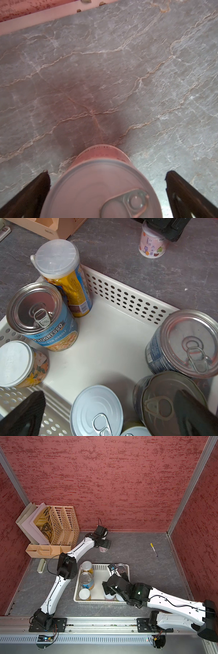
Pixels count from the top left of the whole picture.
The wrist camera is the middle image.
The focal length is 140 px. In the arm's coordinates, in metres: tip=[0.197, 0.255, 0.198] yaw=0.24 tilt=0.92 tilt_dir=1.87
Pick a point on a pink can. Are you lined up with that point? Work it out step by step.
Pink can: pixel (153, 247)
Where the gripper would land, going straight down: (114, 396)
Gap right in the image ≈ 0.103 m
Gap up in the image ≈ 0.318 m
Image right, in the arm's axes = (cos(yaw), sin(yaw)) = (cos(0.24), sin(0.24)) = (0.971, 0.238)
Image up, in the arm's axes = (-sin(yaw), cos(yaw)) = (-0.238, 0.971)
Move = gap right × image right + gap up × image up = 0.103 × (0.971, 0.238) + 0.318 × (-0.238, 0.971) = (0.024, 0.333) m
Goal = tip + move = (0.197, 0.255) + (0.024, 0.333) = (0.221, 0.588) m
Length of the move = √(0.024² + 0.333²) = 0.334 m
Lined up (within 0.02 m)? 0.334 ≥ 0.02, so no
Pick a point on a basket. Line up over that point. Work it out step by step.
Basket: pixel (125, 294)
Where the gripper would land, going straight down: (114, 396)
Gap right in the image ≈ 0.025 m
Gap up in the image ≈ 0.164 m
Image right, in the arm's axes = (cos(yaw), sin(yaw)) = (cos(0.24), sin(0.24)) = (0.971, 0.238)
Image up, in the arm's axes = (-sin(yaw), cos(yaw)) = (-0.238, 0.971)
Move = gap right × image right + gap up × image up = 0.025 × (0.971, 0.238) + 0.164 × (-0.238, 0.971) = (-0.015, 0.165) m
Goal = tip + move = (0.197, 0.255) + (-0.015, 0.165) = (0.182, 0.420) m
Length of the move = √((-0.015)² + 0.165²) = 0.166 m
Lined up before the move (within 0.02 m)? 0.166 ≥ 0.02, so no
